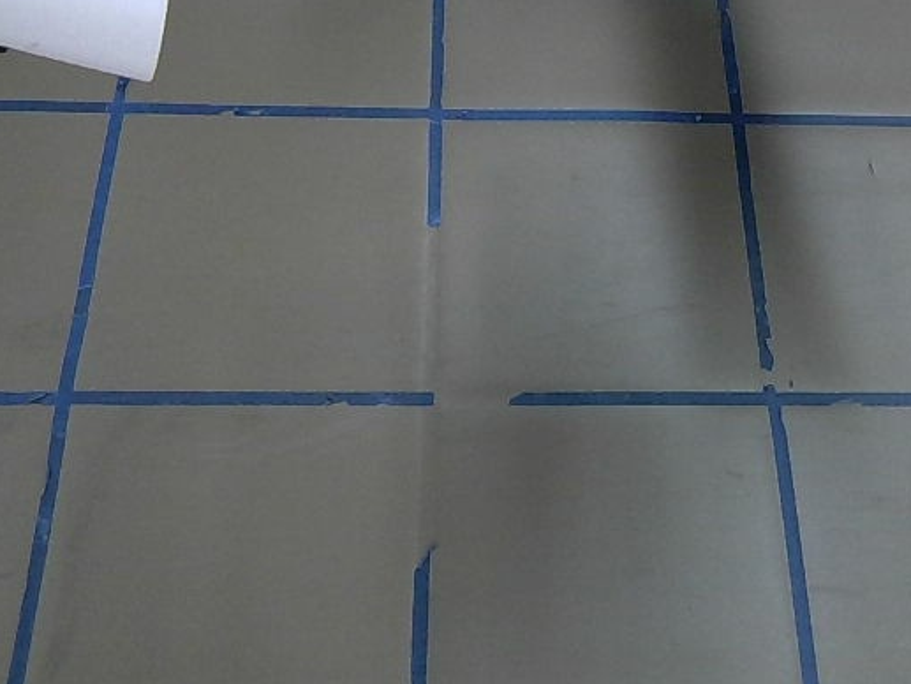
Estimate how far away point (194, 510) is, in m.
0.805
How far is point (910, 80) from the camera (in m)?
1.007
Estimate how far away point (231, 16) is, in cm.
100.5
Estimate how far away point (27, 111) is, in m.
0.950
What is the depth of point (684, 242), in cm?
92.5
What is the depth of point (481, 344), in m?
0.871
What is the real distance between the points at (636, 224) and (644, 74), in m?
0.138
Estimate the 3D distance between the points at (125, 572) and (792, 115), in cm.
59.6
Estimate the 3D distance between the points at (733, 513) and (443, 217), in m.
0.299
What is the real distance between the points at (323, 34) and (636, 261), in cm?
32.0
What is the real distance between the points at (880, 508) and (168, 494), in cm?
47.5
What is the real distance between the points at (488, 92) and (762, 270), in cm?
25.8
